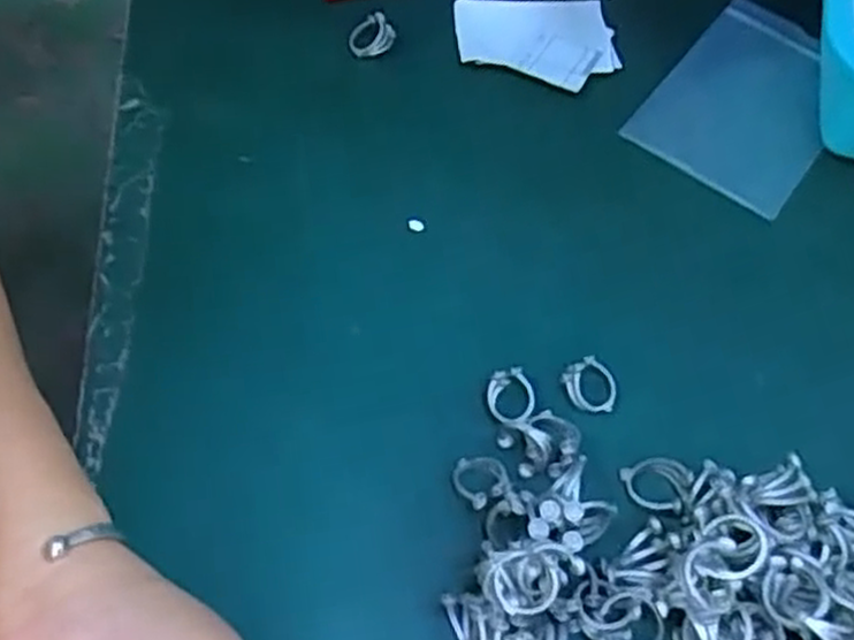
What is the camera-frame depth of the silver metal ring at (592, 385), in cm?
34.4
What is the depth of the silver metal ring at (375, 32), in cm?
44.4
